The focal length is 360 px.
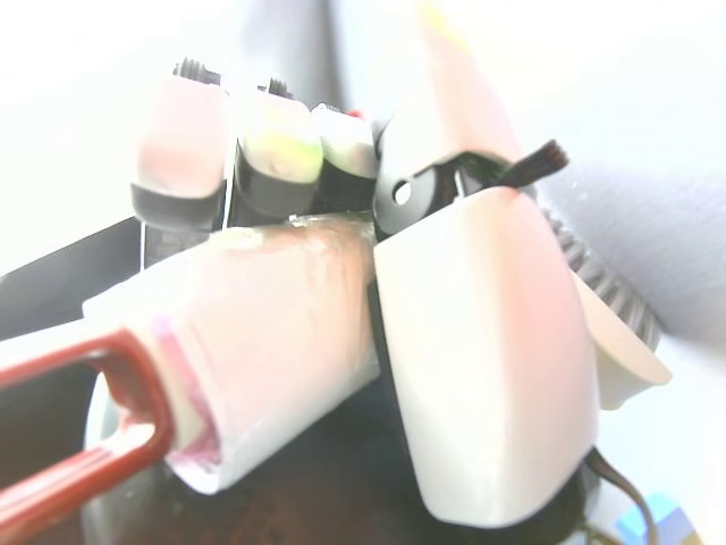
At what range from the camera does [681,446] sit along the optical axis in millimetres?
199

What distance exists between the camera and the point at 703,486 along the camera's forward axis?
0.20 metres

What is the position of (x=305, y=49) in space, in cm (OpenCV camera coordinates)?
(-6.4, -26.3, 38.1)

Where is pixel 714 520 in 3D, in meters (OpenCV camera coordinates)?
(0.210, 0.137, 0.200)

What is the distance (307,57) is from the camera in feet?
1.27

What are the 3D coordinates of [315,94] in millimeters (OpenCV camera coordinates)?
(-58, -233, 421)

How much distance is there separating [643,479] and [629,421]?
54 mm

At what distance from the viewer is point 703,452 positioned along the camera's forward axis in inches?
7.28

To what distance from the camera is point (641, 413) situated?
218 mm

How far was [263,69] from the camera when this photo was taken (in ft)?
1.22

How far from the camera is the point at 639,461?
244 mm

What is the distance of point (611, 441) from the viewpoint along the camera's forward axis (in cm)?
26.2

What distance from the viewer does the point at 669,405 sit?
19.3 centimetres
